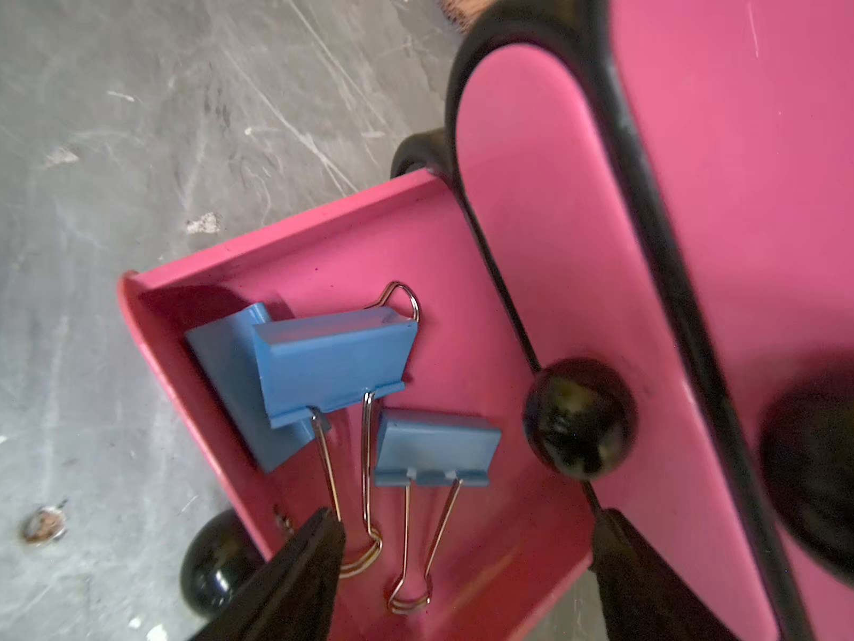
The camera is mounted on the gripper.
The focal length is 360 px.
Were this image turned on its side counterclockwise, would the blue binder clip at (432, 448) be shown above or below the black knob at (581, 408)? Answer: below
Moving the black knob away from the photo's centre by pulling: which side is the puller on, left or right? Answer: right
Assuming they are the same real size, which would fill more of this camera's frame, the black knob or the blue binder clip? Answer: the black knob
